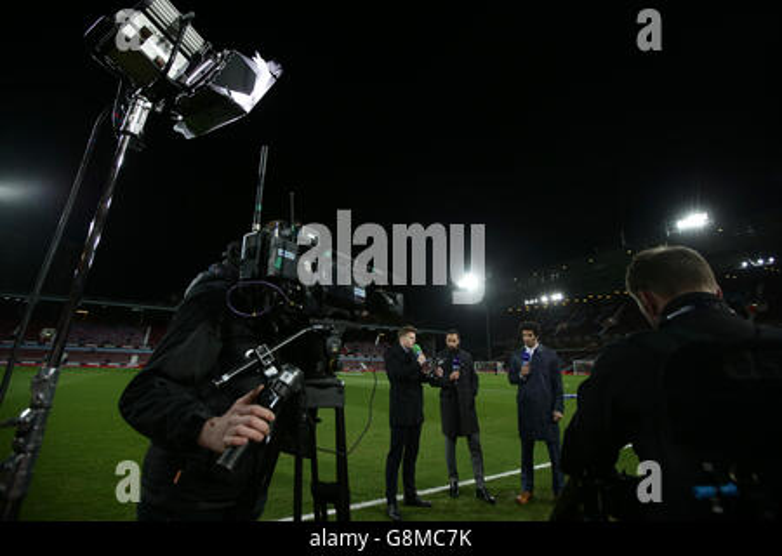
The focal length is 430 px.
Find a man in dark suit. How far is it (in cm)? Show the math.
Location: (404, 417)
Opposite edges: (398, 520), (407, 327)
Span in pixels = √((407 - 398)² + (520 - 327)²) = 193 px
Physical span ≈ 199.0 cm
Depth = focal length · physical span / span in pixels = 430 · 199.0 / 193 = 443.4 cm
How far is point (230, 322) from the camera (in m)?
1.808
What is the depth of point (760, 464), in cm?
145.1
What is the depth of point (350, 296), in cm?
195.6
